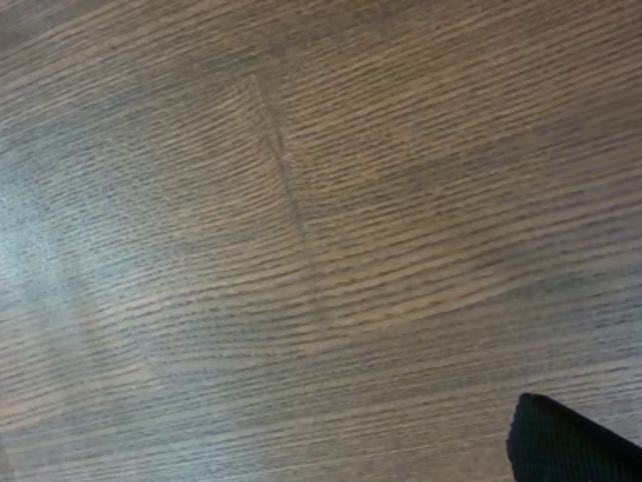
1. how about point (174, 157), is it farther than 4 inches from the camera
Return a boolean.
True
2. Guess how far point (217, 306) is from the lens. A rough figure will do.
About 8 inches.
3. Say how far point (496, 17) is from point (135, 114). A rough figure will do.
About 5 inches.
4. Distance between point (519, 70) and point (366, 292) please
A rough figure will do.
About 4 inches.
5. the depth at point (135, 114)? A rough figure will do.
About 8 inches.
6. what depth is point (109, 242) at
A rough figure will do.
About 8 inches.
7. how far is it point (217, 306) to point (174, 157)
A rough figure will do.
About 2 inches.
